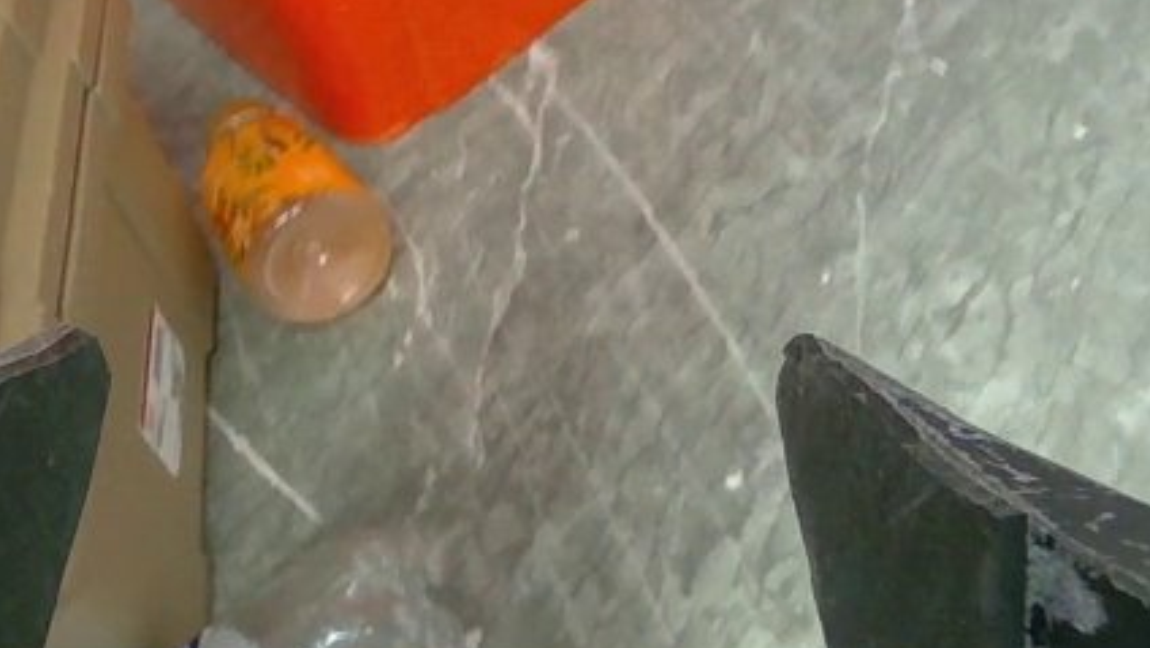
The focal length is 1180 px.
Not the length, the width: how wide is the bottle located at 299,220? A rough figure will do.
approx. 6 centimeters

Distance of the bottle located at 299,220 from the lens? A rough figure will do.
approx. 46 centimeters

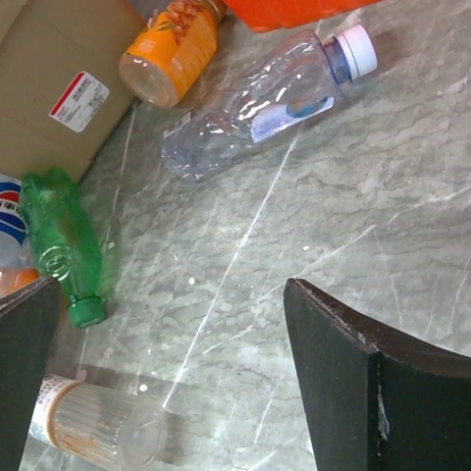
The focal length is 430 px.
Not the length, the width: how wide is the green bottle? A rough figure will do.
approx. 6 centimeters

Distance of the green bottle from the lens? A rough figure will do.
approx. 39 centimeters

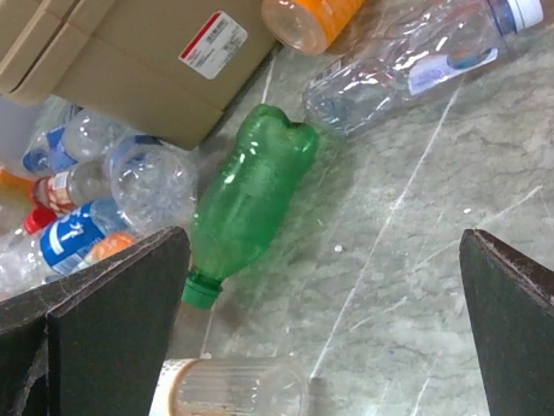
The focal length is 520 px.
Distance of the green bottle from the lens? A rough figure will do.
approx. 39 centimeters

